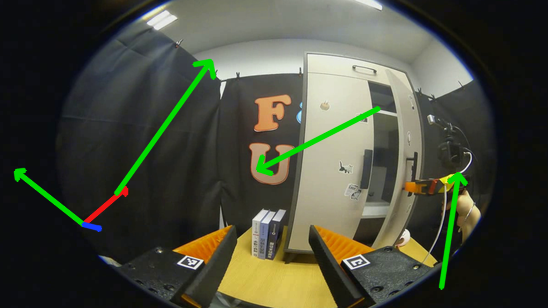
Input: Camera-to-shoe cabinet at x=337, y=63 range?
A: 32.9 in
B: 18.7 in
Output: B
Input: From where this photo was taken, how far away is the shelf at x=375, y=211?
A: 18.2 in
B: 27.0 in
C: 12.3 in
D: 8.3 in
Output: A
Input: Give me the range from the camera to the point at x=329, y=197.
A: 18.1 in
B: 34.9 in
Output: A
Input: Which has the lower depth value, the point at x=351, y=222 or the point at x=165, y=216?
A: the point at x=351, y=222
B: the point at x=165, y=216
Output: A
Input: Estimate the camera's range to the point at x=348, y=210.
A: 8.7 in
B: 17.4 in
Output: B
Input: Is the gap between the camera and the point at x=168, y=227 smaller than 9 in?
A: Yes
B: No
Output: B
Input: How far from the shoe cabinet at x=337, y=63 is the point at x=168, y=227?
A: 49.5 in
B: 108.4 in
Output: A
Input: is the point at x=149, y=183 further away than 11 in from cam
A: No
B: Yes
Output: B
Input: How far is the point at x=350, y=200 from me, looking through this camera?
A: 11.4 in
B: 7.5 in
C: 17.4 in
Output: C
